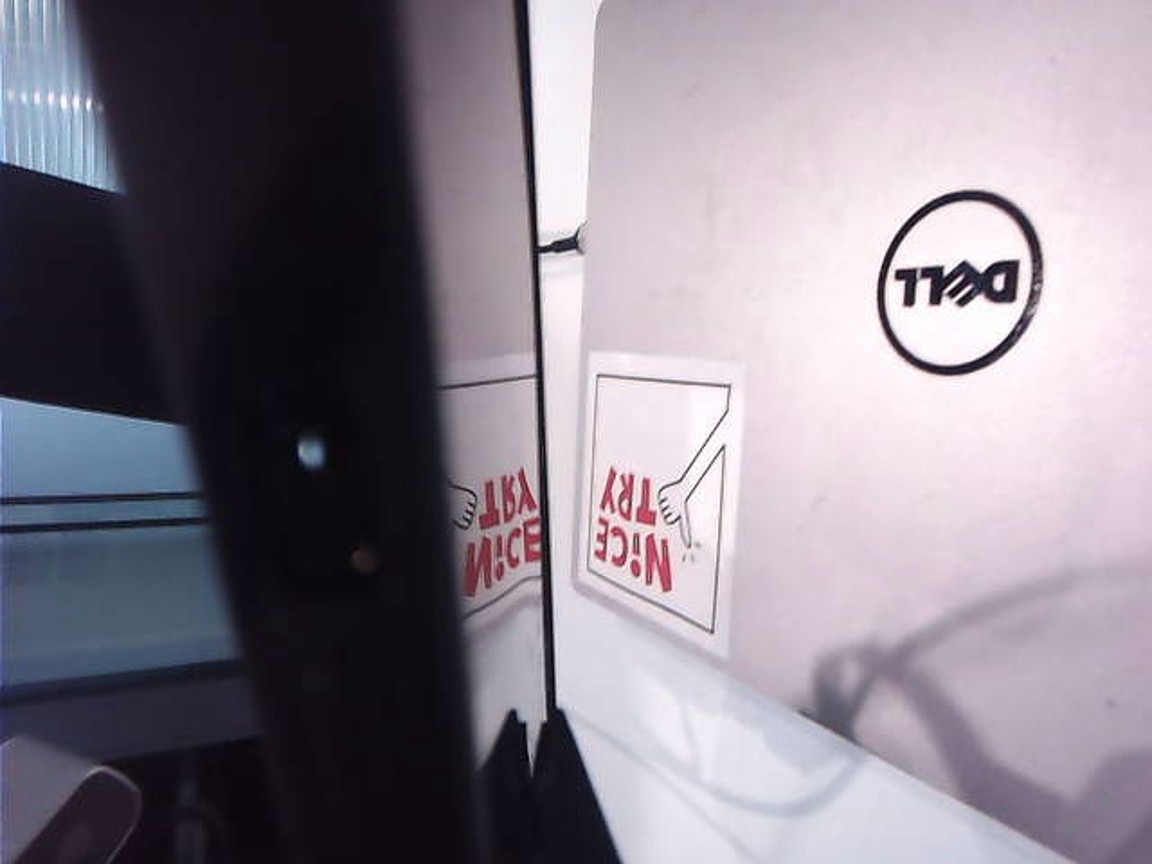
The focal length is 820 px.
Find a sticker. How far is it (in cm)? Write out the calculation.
Position in the image: (661, 414)
Edges: (651, 621), (667, 358)
Size in pixels = sqrt((667 - 651)**2 + (621 - 358)**2) = 263 px
True size ~ 9.0 cm
Depth = focal length * true size / size in pixels = 820 * 9.0 / 263 = 28.1 cm
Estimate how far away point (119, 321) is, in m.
1.249
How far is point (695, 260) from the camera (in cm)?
25.8
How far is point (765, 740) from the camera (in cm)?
26.0
